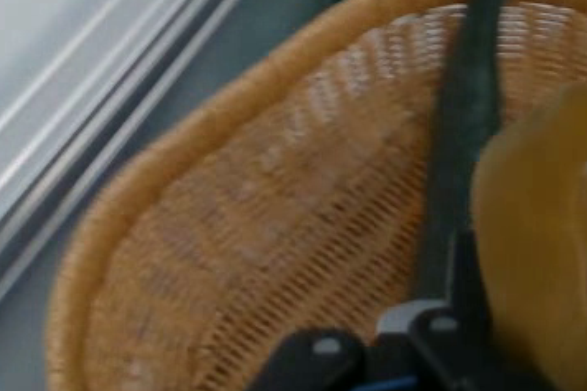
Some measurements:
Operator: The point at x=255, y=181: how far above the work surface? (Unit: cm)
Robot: 5.6
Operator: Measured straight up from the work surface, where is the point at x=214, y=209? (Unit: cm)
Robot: 6.0
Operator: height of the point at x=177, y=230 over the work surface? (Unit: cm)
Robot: 6.6
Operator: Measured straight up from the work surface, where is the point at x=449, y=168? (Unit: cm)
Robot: 10.4
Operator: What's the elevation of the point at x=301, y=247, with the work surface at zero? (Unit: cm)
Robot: 3.5
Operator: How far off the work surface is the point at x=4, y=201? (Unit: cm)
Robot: 0.0
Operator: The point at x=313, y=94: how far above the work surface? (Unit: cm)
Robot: 7.1
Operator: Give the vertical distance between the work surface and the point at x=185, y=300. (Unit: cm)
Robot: 4.9
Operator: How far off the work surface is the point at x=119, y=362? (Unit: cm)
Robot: 6.6
